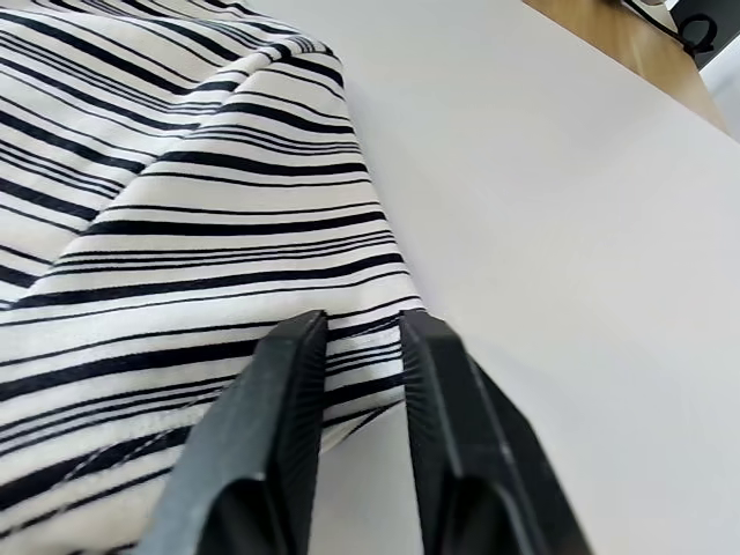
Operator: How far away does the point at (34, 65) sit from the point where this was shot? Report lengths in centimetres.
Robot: 10.8
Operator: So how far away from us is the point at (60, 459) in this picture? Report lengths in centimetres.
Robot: 6.3
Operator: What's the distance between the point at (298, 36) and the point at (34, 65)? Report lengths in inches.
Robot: 3.7
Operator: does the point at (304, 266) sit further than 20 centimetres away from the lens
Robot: No
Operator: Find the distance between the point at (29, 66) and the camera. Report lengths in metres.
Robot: 0.107
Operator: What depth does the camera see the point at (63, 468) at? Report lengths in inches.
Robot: 2.5
